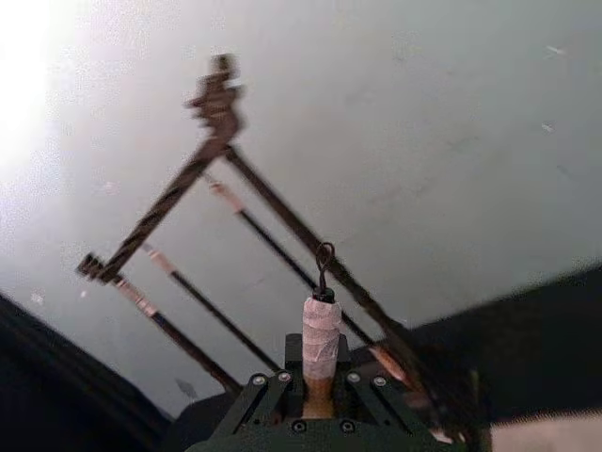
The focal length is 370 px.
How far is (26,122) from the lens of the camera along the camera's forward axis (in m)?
0.556

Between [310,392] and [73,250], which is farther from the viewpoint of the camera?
[73,250]

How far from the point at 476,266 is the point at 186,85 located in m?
0.394

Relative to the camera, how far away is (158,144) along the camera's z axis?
48.9 centimetres

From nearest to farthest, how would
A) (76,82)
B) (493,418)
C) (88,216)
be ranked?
(493,418) < (76,82) < (88,216)

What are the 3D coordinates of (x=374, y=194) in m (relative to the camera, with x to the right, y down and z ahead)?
(0.086, -0.036, 0.419)

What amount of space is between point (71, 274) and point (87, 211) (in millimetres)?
223

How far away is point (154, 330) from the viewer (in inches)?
30.69

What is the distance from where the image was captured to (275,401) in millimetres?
123

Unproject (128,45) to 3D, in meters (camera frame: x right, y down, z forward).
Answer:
(-0.196, -0.208, 0.422)

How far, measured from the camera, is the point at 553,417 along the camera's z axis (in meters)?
0.292

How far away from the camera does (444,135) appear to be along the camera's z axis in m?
0.357

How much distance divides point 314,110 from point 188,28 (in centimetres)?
15.8

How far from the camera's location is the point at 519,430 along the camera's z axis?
303 millimetres

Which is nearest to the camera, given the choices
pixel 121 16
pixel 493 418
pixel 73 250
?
pixel 493 418

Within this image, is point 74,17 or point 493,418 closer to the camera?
point 493,418

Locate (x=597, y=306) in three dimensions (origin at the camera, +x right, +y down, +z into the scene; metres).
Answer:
(0.274, 0.073, 0.336)

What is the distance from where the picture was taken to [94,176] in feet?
1.867

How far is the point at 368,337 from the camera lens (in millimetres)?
297

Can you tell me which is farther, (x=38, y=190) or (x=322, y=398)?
(x=38, y=190)

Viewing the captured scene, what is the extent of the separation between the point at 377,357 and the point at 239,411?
0.675ft

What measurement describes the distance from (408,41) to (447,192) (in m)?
0.154

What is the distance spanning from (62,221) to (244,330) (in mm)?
385
